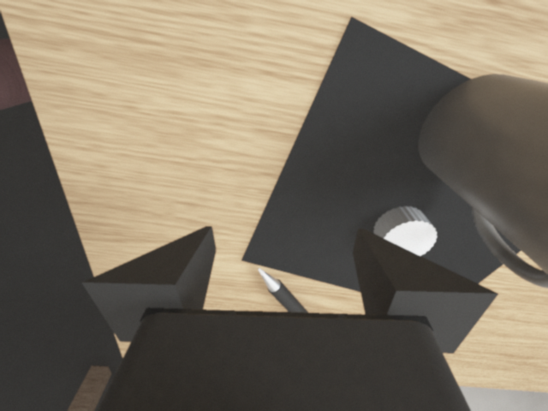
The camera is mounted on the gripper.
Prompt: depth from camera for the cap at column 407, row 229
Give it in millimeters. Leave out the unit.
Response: 212

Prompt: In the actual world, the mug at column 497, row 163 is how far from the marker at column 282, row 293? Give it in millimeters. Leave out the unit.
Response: 209

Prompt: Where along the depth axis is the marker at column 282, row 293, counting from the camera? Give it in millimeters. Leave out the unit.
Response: 268

